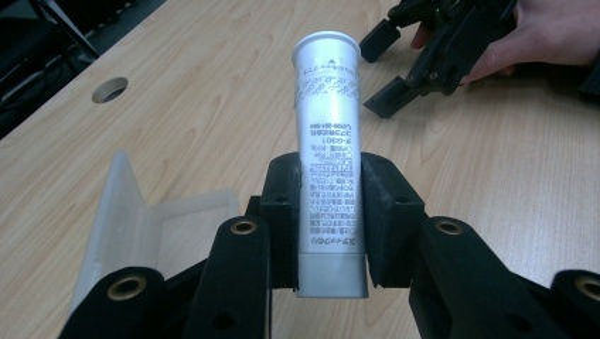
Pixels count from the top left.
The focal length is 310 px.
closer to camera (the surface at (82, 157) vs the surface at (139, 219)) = surface at (139, 219)
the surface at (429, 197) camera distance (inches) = 9
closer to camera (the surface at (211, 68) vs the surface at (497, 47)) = surface at (497, 47)
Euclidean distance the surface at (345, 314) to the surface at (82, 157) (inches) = 12
